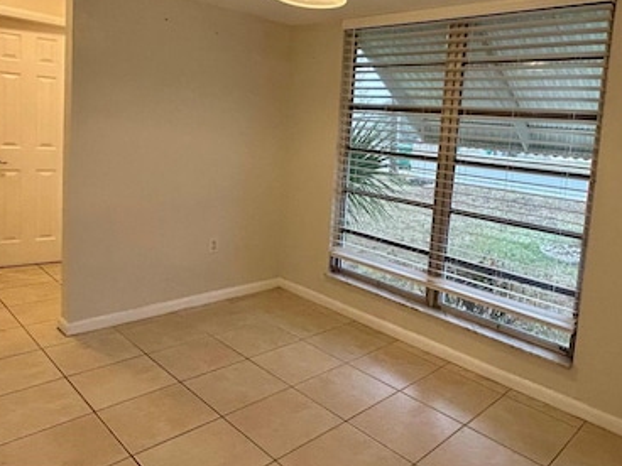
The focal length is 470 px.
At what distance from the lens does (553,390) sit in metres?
2.52

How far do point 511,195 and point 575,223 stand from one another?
1.28ft

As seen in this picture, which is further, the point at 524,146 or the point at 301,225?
the point at 301,225

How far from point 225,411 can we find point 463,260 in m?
1.58

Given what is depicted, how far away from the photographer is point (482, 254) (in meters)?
2.78

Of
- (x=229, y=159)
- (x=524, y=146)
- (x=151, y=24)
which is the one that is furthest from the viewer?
(x=229, y=159)

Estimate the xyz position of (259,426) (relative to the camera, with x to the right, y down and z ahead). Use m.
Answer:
(-0.22, 0.89, 2.37)

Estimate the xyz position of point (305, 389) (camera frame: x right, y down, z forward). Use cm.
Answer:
(-1, 83, 268)

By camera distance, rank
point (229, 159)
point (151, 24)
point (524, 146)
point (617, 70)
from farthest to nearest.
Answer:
point (229, 159) > point (151, 24) > point (524, 146) > point (617, 70)

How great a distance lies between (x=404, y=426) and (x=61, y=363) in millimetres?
1931

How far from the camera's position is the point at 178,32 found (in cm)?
329

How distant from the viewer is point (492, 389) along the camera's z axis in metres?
2.69

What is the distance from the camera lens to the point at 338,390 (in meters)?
2.66

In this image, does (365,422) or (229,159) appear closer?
(365,422)

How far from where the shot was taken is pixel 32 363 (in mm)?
2938

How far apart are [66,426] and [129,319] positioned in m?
1.18

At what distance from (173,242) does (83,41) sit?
145 centimetres

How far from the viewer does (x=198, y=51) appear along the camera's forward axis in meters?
3.40

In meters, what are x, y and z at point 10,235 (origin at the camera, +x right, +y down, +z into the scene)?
(-2.59, -0.02, 4.59)

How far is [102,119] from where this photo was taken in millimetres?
3122

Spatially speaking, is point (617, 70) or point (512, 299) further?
point (512, 299)

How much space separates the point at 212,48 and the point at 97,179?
122 cm

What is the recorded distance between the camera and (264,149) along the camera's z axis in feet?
12.9
